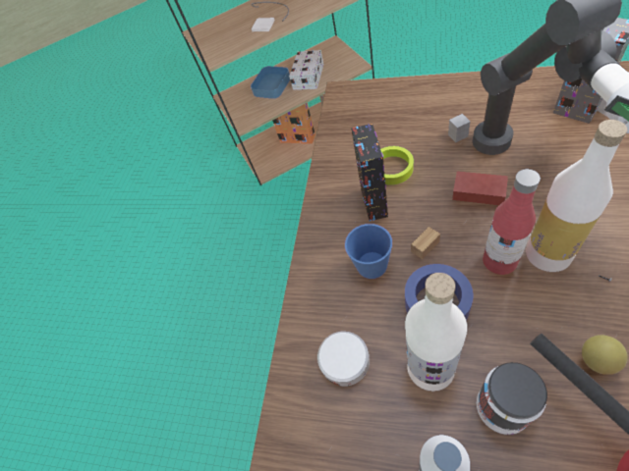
Estimate the distance that separates the point at (x=623, y=436) and the bottle seen at (x=434, y=335). Close to 345 millimeters.
Estimate the distance that separates the cup seen at (x=370, y=249) and the point at (x=435, y=53). Close to 1696 millimeters.
Estimate the distance that separates the block seen at (x=425, y=242) and the ball seen at (x=604, y=354). Close to 321 millimeters.
Estimate the distance that separates the point at (x=141, y=118) and the point at (x=616, y=26). Close to 2171 millimeters.
Estimate the distance that separates the point at (x=438, y=314) and the point at (x=384, y=217). Close to 415 millimeters.
Does the point at (x=141, y=118) appear deeper in the image than the bottle seen at (x=434, y=335)? (yes/no) yes
I wonder if the block seen at (x=425, y=242) is further away from the camera than the ball seen at (x=604, y=354). (yes/no) yes
